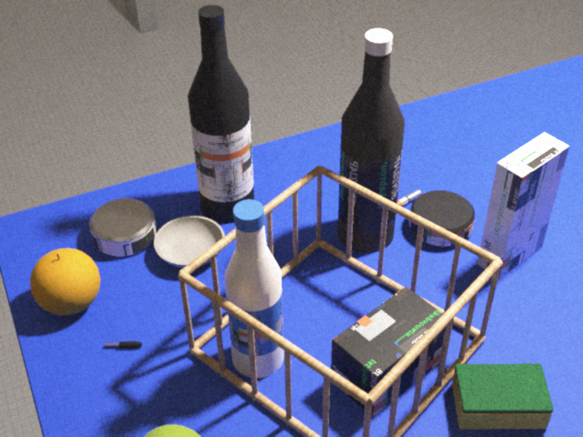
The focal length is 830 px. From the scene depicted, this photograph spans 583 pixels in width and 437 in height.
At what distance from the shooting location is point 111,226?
1080mm

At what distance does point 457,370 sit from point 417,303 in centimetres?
8.4

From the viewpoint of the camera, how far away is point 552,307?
3.328 feet

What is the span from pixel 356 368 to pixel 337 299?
0.533 ft

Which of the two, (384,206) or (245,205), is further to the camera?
(384,206)

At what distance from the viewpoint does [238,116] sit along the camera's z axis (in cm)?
102.2

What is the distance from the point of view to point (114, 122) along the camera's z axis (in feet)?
8.88

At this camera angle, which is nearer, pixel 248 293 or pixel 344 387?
pixel 344 387

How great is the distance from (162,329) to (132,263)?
122mm

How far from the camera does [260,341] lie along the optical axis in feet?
2.95

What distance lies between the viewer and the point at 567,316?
100.3 cm

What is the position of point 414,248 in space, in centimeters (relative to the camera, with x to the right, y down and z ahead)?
(16.2, 4.0, 109.2)

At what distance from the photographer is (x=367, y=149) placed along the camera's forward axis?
0.97m

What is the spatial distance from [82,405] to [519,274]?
0.56m

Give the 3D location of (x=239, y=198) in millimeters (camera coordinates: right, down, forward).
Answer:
(-70, -27, 1108)

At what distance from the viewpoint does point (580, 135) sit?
127.0cm
